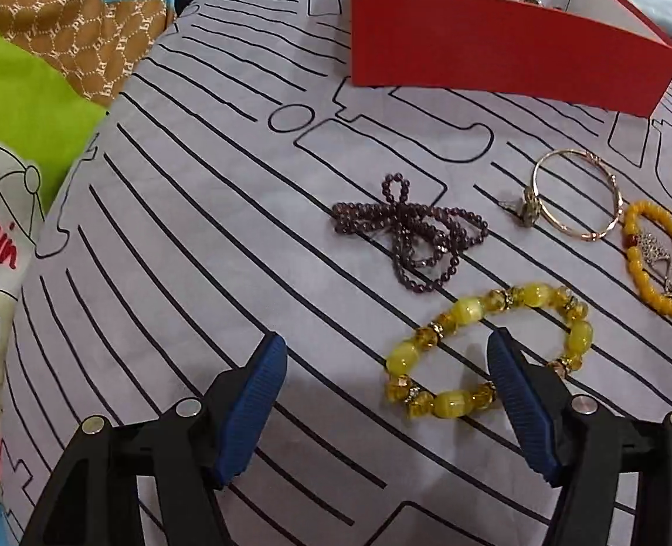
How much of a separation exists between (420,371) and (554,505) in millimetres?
78

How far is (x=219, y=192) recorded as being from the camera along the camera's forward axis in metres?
0.17

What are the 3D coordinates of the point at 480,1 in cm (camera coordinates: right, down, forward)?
(6.8, -13.6, 13.2)

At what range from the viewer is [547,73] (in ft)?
0.54

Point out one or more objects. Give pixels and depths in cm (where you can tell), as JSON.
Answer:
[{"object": "cartoon monkey blanket", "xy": [3, 34]}, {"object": "amber bead bracelet", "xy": [657, 257]}, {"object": "gold bangle", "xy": [578, 195]}, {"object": "red box", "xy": [508, 46], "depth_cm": 15.4}, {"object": "yellow glass-bead bracelet", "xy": [487, 351]}]

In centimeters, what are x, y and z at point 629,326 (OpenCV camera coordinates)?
(13.1, 2.8, 12.3)

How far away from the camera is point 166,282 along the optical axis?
5.78 inches

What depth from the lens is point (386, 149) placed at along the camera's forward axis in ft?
0.56

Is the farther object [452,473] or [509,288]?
[509,288]

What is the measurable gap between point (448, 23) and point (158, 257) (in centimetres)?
18.5

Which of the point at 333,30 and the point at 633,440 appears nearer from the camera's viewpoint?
the point at 633,440

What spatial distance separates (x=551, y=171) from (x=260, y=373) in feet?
0.55

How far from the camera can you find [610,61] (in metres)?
0.14

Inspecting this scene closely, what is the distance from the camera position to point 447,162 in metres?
0.17

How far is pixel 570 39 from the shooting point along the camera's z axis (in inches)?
5.47

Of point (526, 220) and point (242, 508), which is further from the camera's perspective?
point (526, 220)

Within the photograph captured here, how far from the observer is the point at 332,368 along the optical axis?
130 mm

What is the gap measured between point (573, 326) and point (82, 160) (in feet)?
0.94
